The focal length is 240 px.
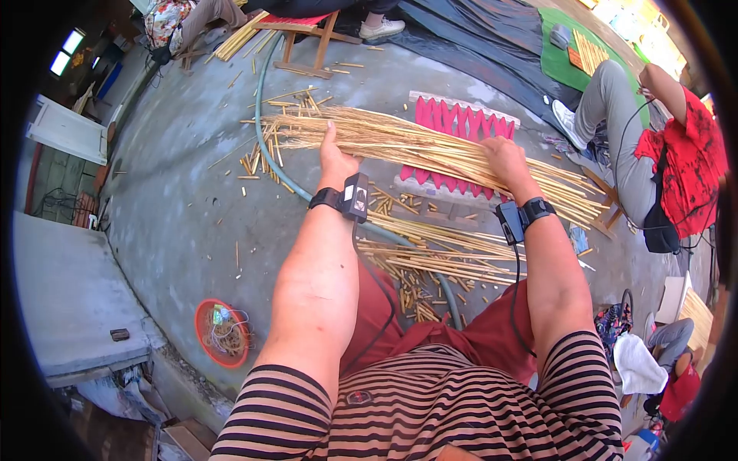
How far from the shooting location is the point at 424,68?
798 mm

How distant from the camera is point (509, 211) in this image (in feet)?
1.12

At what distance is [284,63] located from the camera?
2.757ft

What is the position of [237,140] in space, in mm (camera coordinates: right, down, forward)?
(-584, -385, 835)

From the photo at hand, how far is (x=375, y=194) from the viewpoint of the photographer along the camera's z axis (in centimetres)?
76.4

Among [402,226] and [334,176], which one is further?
[402,226]

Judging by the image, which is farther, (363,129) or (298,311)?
(363,129)

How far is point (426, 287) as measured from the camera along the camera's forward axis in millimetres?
724

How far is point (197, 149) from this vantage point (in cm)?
86.2

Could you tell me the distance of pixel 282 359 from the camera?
6.60 inches

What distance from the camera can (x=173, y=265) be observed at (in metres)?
0.81

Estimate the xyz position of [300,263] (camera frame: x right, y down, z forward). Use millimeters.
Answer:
(-88, 40, 269)

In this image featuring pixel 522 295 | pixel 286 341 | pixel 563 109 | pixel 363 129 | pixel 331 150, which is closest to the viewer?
pixel 286 341

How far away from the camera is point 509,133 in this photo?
46.4 cm

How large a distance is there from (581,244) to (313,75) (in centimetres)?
129.9

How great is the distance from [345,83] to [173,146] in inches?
39.20

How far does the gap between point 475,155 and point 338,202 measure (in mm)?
309

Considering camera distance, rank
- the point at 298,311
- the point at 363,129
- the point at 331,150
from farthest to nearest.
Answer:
the point at 363,129
the point at 331,150
the point at 298,311

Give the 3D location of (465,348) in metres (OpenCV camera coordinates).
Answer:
(0.178, 0.233, 0.400)

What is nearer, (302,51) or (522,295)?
(522,295)

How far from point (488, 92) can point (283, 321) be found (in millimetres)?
1043

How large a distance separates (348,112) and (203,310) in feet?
2.78

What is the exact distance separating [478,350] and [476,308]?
358 mm
